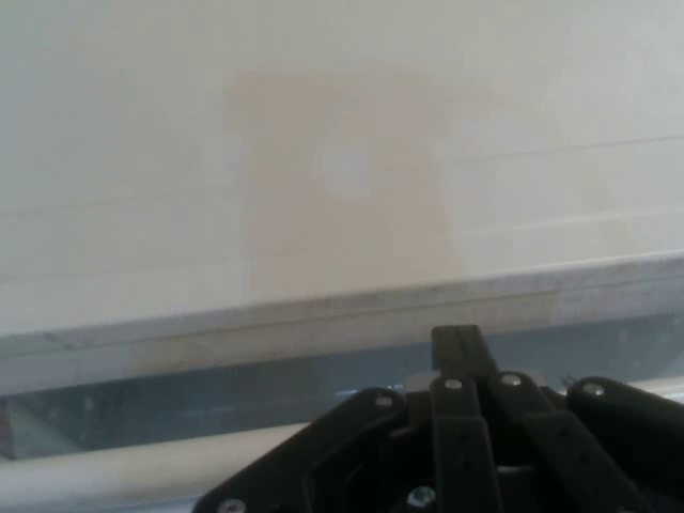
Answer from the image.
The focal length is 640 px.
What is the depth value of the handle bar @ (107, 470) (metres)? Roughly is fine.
0.22
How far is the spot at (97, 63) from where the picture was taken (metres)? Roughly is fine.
0.29
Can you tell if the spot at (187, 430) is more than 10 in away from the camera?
yes
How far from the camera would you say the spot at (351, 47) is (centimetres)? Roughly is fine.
29
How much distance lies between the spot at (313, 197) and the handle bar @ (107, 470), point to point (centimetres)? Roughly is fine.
12
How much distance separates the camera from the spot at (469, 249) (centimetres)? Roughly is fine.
24
